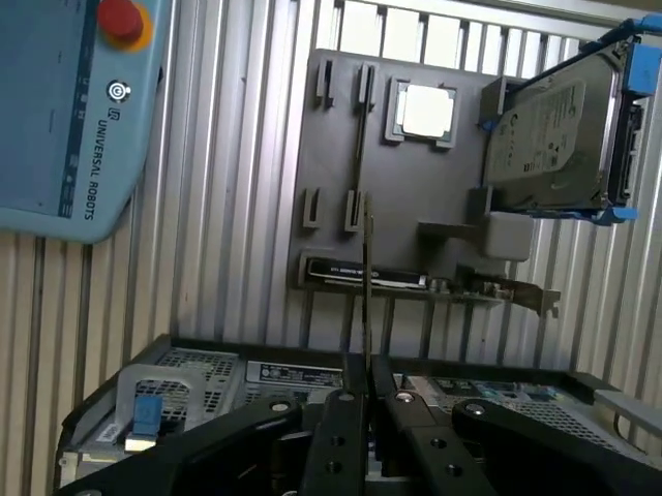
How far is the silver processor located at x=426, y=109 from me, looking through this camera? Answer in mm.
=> about 358 millimeters
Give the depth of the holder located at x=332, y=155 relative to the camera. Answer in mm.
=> about 367 millimeters
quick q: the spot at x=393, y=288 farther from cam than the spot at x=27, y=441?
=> no
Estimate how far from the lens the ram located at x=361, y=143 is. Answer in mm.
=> about 355 millimeters
